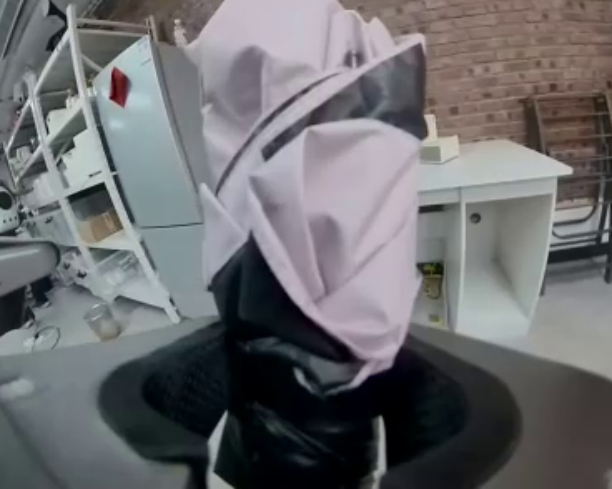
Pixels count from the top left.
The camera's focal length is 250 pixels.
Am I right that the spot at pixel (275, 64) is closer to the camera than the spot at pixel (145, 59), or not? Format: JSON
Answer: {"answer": true}
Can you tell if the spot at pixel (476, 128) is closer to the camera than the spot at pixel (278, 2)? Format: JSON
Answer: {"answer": false}
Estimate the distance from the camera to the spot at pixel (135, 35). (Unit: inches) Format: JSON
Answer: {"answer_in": 42.0}
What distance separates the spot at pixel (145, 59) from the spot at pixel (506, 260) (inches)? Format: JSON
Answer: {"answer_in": 74.1}
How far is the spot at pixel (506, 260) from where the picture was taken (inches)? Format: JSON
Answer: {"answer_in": 42.0}
